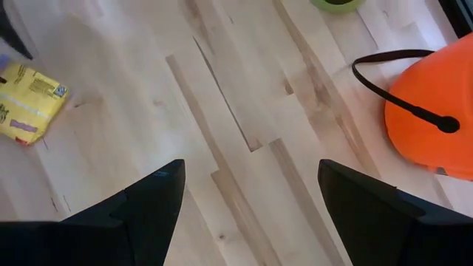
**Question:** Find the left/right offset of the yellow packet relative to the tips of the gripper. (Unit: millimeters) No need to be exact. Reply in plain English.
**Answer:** It's 241 mm to the left.

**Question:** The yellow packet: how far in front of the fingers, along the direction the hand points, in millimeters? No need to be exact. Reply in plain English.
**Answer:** 172 mm.

